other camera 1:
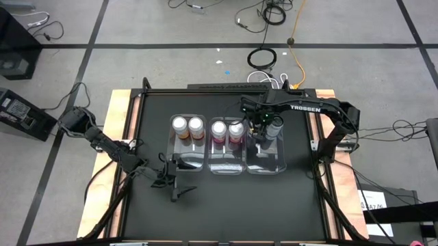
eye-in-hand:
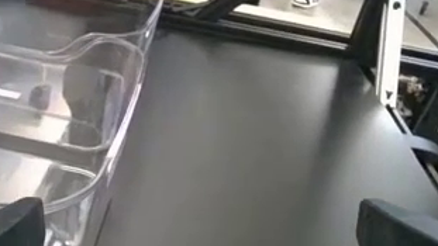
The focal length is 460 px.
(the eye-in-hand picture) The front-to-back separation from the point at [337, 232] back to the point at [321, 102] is 183 mm.
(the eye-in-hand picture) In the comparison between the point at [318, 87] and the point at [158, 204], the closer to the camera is the point at [158, 204].
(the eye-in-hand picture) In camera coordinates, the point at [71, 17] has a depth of 585 mm.
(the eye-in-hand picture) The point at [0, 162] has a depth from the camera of 330 mm.
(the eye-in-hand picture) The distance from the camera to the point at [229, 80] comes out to 538 mm.
